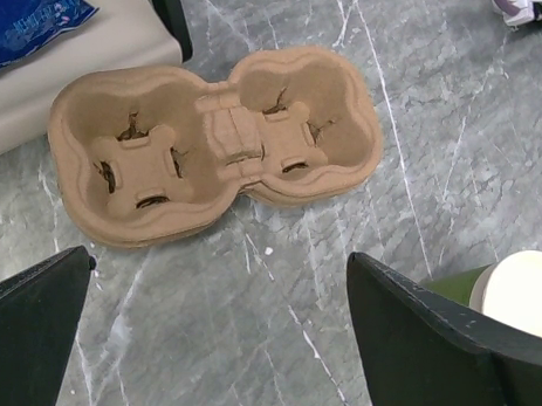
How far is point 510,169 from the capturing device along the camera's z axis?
1.510 ft

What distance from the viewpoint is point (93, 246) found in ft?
1.000

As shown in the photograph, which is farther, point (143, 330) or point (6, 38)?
point (143, 330)

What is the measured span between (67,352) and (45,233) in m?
0.193

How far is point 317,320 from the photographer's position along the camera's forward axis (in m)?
0.350

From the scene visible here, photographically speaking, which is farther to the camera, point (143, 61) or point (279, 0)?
point (279, 0)

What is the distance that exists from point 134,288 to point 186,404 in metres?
0.085

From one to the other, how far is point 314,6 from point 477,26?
189mm

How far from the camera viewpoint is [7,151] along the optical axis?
300 millimetres

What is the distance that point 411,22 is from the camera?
0.464 metres

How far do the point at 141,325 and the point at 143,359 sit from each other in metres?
0.022

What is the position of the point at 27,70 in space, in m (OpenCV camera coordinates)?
(-0.163, -0.089, 0.293)

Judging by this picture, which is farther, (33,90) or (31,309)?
(33,90)

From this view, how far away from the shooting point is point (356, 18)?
44.0 cm

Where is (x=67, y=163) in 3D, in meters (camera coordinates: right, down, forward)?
(-0.113, -0.022, 0.245)

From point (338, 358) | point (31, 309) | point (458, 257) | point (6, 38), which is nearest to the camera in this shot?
point (31, 309)

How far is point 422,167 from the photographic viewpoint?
0.423 metres

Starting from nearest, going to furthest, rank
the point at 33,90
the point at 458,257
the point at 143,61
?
the point at 33,90 → the point at 143,61 → the point at 458,257

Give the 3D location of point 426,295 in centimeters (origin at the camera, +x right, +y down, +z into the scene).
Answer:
(3.5, 2.1, 10.8)

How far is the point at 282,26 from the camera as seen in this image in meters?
0.408

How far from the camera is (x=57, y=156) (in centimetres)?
24.5

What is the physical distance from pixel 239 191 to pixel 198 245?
0.221ft

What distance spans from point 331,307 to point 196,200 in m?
0.140
